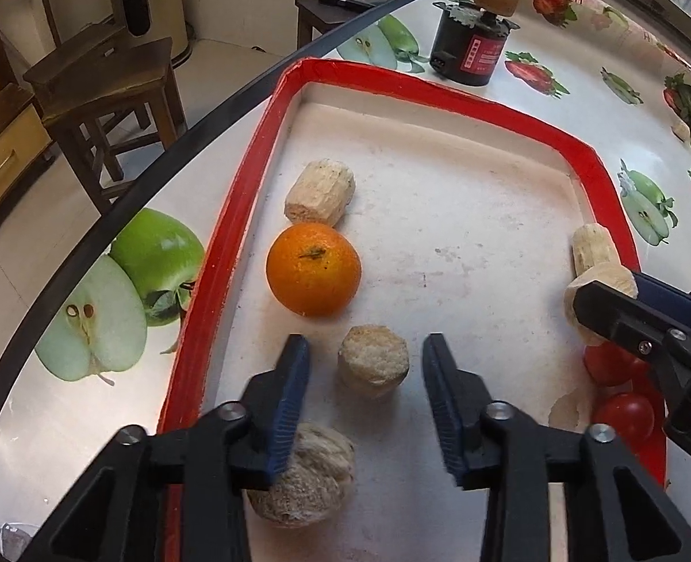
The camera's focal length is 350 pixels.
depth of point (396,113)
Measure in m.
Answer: 0.193 meters.
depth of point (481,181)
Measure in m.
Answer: 0.186 meters.
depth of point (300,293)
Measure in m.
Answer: 0.121 meters.
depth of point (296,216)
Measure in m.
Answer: 0.144 meters.
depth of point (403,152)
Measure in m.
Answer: 0.185 meters.
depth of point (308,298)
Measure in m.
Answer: 0.121 meters.
